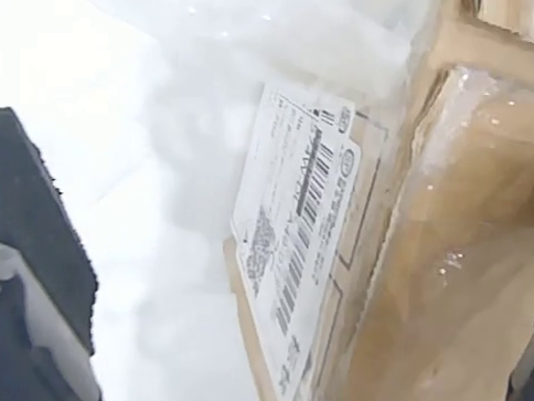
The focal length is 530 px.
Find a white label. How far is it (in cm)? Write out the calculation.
Pixel: (302, 164)
Edges: (261, 344), (318, 92)
Size in the image = √((318 − 261)² + (344 − 92)²) = 258 px
Physical size ≈ 8.9 cm
Distance from the camera = focal length × physical size ÷ size in the image = 530 × 8.9 ÷ 258 = 18.3 cm
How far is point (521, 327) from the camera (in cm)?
12.4
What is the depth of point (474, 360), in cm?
12.3
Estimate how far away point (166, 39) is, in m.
0.241
